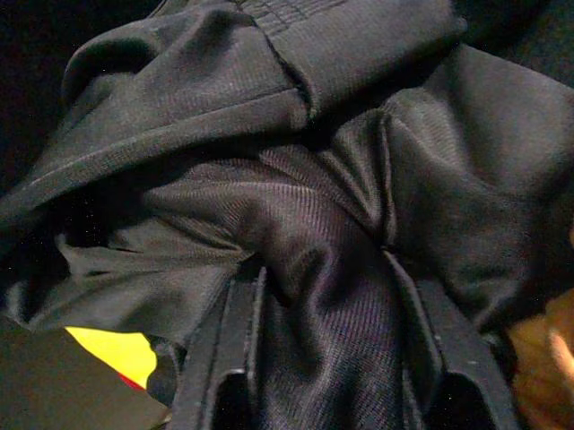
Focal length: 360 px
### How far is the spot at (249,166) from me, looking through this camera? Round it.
Around 10 cm.

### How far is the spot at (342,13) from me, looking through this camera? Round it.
Around 9 cm.

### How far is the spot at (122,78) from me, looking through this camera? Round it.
Around 11 cm.

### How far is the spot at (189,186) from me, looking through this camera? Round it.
Around 10 cm.

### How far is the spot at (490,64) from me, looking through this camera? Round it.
Around 9 cm.

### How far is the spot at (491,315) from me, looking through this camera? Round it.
Around 9 cm.

